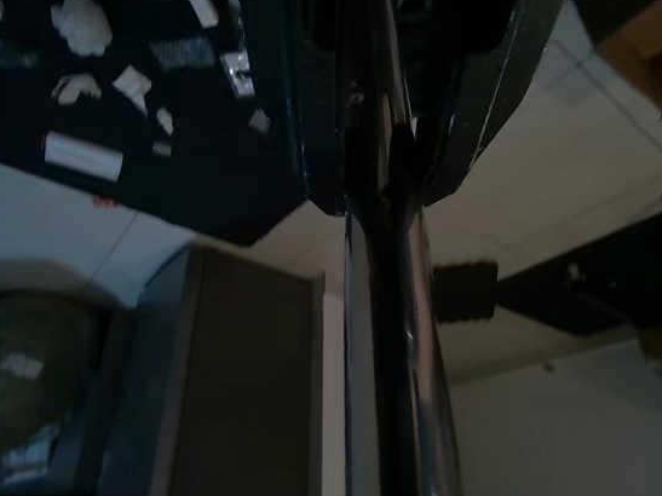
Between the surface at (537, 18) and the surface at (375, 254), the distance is 41 mm.
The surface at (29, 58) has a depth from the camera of 968 mm.
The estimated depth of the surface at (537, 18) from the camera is 62 mm.
